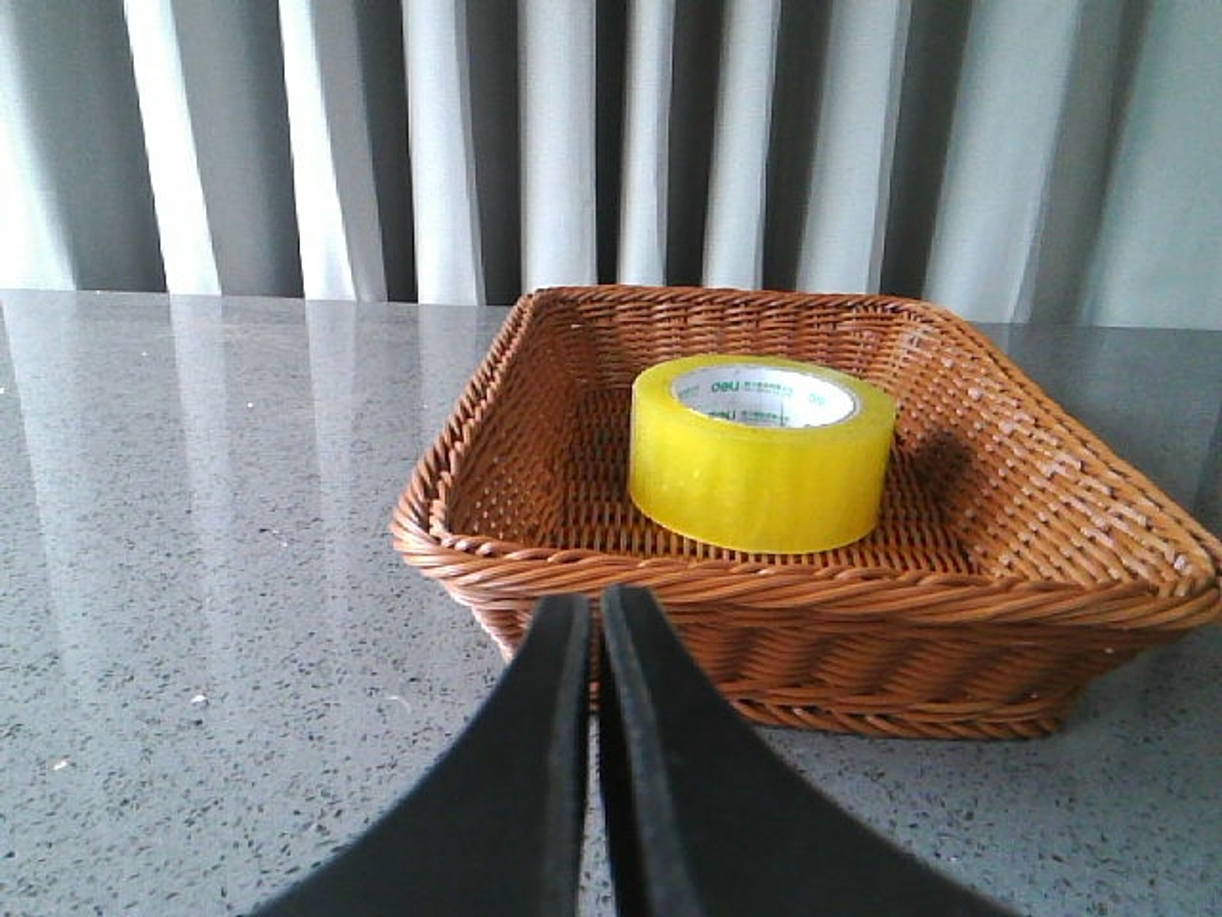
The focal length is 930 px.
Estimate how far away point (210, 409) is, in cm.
54.2
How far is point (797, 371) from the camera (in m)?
0.436
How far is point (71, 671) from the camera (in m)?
0.317
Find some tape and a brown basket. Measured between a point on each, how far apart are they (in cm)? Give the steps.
Tape: at (757, 457), depth: about 36.0 cm
Brown basket: at (1024, 562), depth: about 34.6 cm
Offset in the image plane: about 10.3 cm
Depth offset = 36.0 - 34.6 = 1.4 cm
Straight-line distance = sqrt(offset in the image plane^2 + depth offset^2) = sqrt(10.3^2 + 1.4^2) = 10.4 cm
